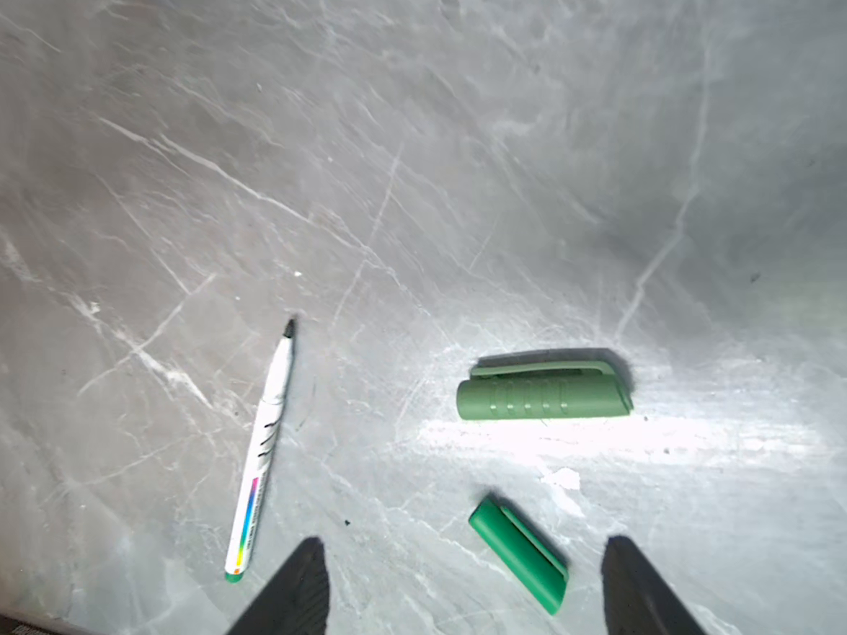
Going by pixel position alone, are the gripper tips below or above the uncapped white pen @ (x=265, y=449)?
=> below
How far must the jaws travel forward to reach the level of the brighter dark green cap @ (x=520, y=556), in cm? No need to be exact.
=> 5
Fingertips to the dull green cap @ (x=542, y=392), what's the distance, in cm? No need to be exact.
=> 7
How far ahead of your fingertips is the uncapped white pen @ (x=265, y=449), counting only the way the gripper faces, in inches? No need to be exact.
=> 4
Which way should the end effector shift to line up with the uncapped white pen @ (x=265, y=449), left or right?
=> left
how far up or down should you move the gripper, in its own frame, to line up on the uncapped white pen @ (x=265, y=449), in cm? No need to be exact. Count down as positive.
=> 7
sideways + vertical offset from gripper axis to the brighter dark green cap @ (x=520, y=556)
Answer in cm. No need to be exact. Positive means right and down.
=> 2, 7
